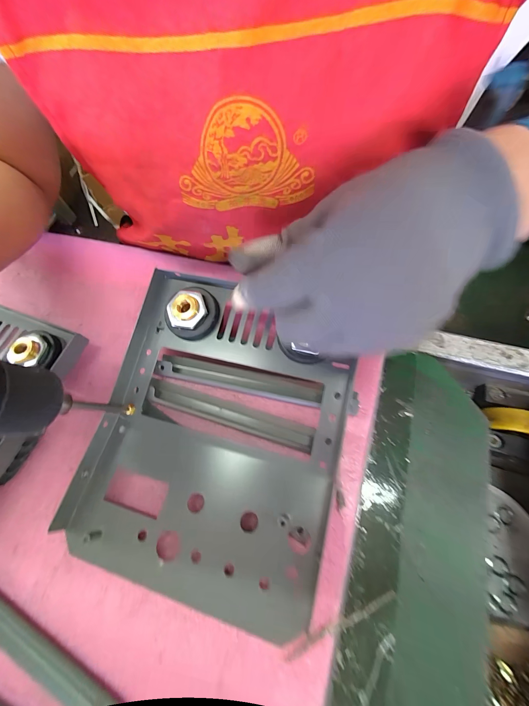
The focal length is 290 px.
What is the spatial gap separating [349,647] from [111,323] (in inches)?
10.57

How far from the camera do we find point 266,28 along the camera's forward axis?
0.12 metres

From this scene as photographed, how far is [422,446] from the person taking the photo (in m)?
0.19

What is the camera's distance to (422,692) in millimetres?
145

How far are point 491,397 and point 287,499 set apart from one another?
0.610 ft

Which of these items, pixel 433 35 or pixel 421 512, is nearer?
pixel 433 35

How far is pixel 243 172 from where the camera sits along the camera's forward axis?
0.16m

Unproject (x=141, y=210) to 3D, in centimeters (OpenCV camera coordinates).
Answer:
(-8.4, -9.7, 19.6)

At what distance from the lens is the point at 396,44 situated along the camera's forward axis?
0.13 metres

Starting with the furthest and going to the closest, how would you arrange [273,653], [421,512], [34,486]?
1. [34,486]
2. [421,512]
3. [273,653]

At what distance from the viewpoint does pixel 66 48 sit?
5.69 inches

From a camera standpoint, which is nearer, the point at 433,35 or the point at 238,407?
the point at 433,35

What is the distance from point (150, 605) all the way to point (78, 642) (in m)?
0.04

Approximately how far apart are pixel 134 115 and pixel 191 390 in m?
0.17

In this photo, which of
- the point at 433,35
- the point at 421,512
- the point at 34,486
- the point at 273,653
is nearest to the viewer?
the point at 433,35

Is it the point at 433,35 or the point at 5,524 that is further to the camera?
the point at 5,524

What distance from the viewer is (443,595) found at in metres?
0.16

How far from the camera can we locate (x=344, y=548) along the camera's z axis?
16.6 centimetres

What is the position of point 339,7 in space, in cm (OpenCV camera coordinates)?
(3.2, -14.5, 12.1)

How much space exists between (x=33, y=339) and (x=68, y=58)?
0.17m

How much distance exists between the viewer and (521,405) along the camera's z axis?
222 millimetres

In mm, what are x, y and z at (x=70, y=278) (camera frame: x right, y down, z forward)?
(-182, -70, 270)

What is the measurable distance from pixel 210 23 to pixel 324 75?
54mm
